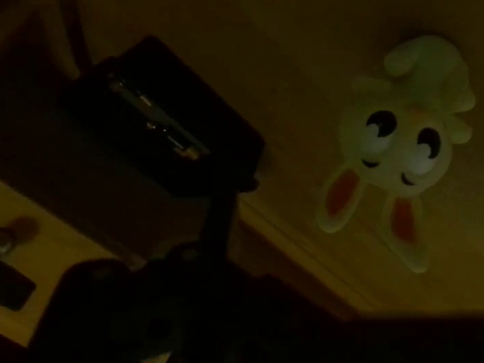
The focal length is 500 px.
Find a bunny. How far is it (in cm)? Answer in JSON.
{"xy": [405, 130], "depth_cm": 23.7}
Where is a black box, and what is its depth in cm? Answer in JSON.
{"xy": [169, 115], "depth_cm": 42.2}
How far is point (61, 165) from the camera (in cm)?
49.5
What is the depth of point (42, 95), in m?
0.528
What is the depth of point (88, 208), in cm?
45.9
